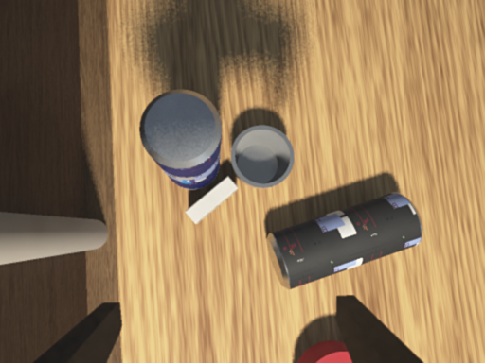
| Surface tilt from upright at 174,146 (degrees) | 90 |
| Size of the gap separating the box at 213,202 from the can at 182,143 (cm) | 0.8 |
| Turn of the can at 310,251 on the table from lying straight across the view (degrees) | 18 |
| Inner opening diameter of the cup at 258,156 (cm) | 5.0 |
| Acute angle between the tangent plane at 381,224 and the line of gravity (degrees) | 79 |
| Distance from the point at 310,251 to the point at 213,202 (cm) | 9.4 |
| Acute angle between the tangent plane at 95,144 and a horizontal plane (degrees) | 0 |
